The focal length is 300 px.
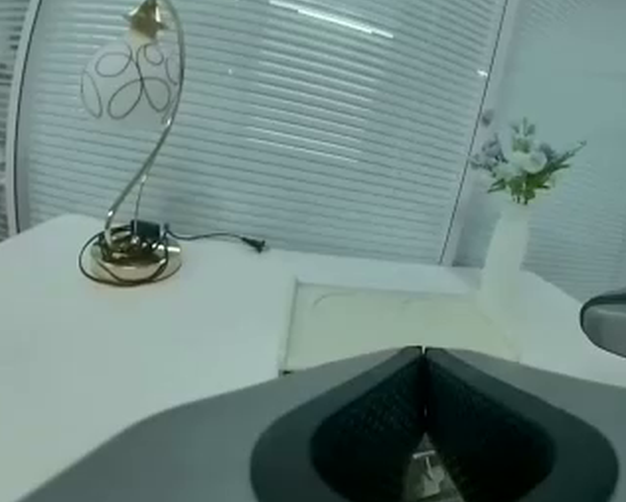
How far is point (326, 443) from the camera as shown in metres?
0.07

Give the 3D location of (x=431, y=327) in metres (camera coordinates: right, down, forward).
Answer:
(0.126, 0.089, 0.315)

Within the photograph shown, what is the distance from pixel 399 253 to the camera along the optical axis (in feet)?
2.31

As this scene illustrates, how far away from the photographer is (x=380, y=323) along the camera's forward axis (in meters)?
0.32

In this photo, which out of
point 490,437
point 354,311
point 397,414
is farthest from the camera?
point 354,311

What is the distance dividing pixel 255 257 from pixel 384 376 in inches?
21.96

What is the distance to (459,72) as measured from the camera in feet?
1.73

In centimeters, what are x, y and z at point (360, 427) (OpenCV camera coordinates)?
(1.0, 4.7, 7.6)

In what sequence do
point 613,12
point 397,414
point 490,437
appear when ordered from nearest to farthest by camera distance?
point 490,437 → point 397,414 → point 613,12

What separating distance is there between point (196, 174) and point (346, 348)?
521 millimetres

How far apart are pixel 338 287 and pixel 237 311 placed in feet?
0.54

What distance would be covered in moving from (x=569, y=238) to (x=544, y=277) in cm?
15.2

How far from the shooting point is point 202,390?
1.030 ft

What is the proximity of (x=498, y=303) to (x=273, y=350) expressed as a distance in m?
0.41

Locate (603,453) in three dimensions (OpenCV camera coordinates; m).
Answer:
(0.049, 0.043, 0.035)

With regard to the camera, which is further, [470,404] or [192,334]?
[192,334]

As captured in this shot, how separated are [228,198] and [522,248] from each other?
0.61 metres

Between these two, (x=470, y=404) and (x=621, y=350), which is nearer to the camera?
(x=470, y=404)

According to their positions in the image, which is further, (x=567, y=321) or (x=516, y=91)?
(x=516, y=91)

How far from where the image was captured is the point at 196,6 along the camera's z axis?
1.664ft

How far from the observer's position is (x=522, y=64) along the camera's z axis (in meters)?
0.50

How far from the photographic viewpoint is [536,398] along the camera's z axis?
0.185 feet

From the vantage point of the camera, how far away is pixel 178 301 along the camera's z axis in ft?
1.49
